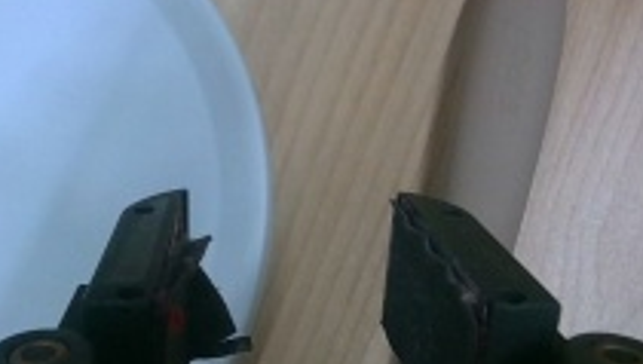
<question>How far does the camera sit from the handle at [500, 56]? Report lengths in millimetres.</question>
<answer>179</answer>
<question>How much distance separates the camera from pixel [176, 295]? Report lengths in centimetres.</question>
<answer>8.3</answer>
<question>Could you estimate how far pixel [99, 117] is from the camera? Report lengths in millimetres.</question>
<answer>180</answer>
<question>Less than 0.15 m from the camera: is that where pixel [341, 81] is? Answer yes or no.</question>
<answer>No</answer>
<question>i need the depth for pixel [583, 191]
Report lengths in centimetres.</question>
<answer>18.6</answer>
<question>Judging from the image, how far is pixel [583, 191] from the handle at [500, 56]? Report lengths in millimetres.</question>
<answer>42</answer>
